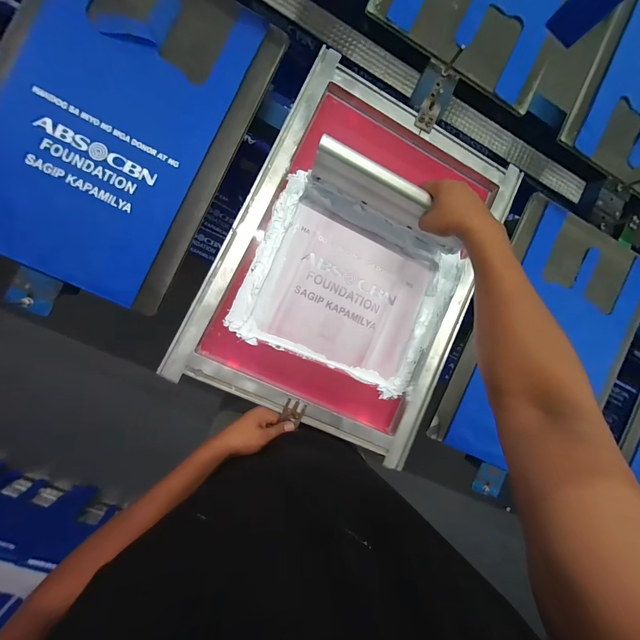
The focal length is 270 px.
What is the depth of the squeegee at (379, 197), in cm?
48.4
